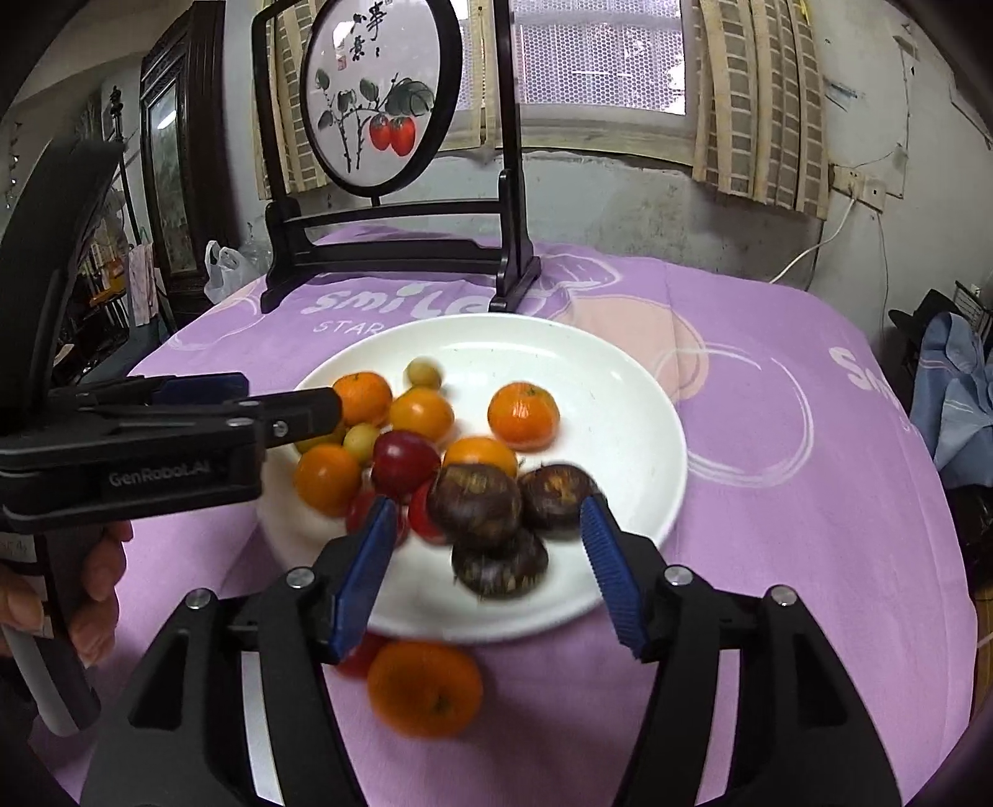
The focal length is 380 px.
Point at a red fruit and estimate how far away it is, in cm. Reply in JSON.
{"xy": [401, 127], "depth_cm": 30.0}
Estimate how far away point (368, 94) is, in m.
0.29
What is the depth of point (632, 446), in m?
0.22
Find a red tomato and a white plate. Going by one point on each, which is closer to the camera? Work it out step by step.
Red tomato: pixel (415, 511), depth: about 17.8 cm
White plate: pixel (619, 429), depth: about 23.5 cm
Compare the depths: 17.8 < 23.5
Closer: red tomato
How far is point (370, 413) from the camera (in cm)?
23.8
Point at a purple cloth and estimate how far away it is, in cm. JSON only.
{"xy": [815, 488], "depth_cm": 17.6}
